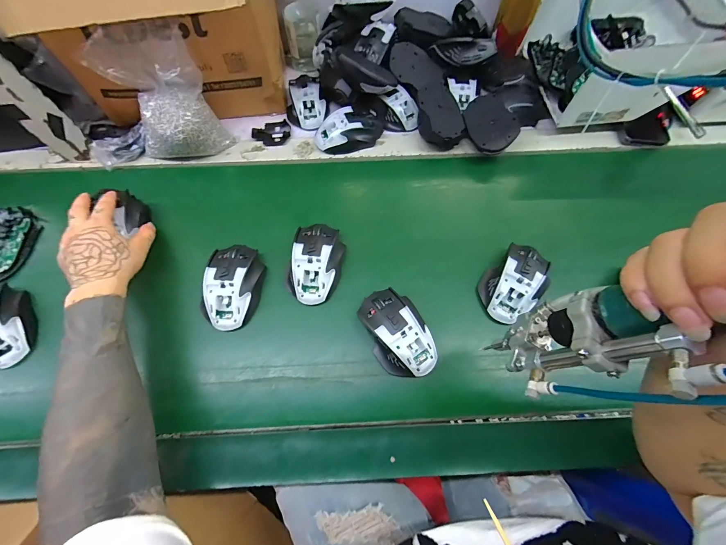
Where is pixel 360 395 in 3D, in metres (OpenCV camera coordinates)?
(-0.003, 0.154, 0.387)

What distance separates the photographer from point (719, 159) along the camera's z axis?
1.847ft

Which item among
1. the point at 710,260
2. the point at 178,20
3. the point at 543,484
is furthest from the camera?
the point at 543,484

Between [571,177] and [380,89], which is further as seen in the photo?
[571,177]

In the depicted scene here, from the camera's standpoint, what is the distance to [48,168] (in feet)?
1.694

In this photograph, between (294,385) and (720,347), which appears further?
(294,385)

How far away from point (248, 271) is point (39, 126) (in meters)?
0.374

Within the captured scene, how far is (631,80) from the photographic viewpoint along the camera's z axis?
35.7 cm

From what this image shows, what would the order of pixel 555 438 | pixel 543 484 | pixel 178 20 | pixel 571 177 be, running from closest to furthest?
pixel 555 438 → pixel 178 20 → pixel 543 484 → pixel 571 177

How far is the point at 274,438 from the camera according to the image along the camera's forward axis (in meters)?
0.358

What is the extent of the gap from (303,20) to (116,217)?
470 millimetres

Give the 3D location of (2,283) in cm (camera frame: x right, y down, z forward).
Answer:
(-48.3, 1.4, 41.5)

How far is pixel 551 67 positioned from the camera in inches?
20.67

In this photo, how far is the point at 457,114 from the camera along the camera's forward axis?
1.685ft

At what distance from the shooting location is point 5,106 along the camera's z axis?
1.376 feet

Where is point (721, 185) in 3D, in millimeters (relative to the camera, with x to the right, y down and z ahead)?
(643, -156, 553)

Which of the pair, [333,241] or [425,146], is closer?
[333,241]

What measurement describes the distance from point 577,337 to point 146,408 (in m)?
0.387

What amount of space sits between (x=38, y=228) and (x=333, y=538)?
60.3 cm

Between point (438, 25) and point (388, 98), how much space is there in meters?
0.191

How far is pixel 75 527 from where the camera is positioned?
223mm

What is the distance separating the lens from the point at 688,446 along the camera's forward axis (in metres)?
0.241

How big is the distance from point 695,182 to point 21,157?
116.8 cm
